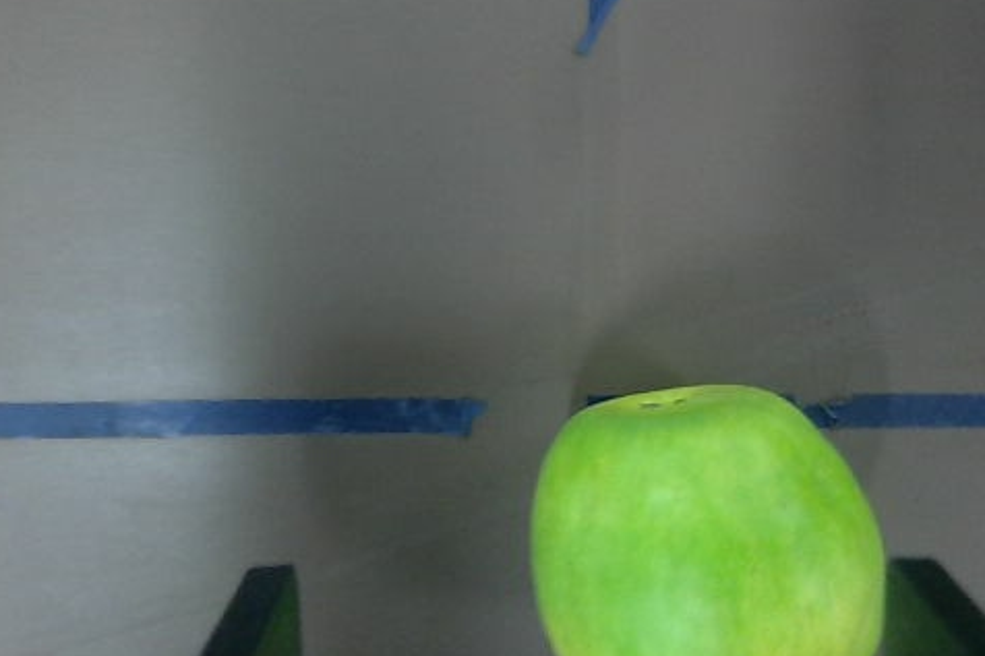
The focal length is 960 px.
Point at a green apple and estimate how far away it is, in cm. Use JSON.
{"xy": [708, 565], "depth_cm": 19.6}
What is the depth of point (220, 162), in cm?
25.9
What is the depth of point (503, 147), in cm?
26.0
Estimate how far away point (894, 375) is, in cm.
26.9
